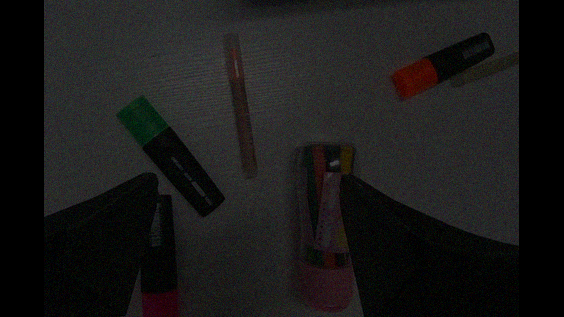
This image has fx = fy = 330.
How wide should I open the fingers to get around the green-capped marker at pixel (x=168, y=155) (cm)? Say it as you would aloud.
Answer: three centimetres
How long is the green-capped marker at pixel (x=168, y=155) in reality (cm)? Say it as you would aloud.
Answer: ten centimetres
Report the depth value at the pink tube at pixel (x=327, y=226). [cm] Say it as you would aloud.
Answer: twenty-five centimetres
